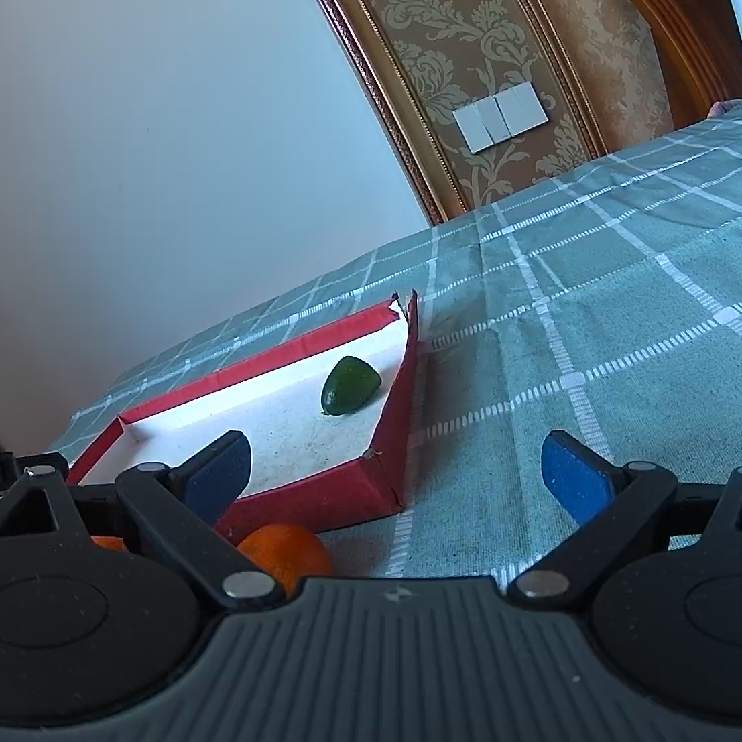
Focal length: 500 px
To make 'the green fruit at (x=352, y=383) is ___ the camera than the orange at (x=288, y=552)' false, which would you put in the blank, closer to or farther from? Closer to.
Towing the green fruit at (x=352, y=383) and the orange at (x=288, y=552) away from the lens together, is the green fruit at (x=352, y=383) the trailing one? No.
